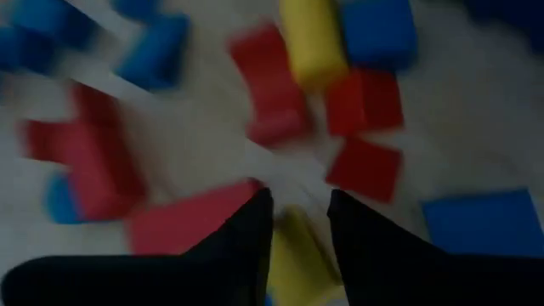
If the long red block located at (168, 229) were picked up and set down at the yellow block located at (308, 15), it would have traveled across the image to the right.
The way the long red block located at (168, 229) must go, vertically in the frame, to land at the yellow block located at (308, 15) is up.
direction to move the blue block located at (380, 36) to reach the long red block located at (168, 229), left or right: left
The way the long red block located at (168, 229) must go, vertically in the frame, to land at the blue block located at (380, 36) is up.
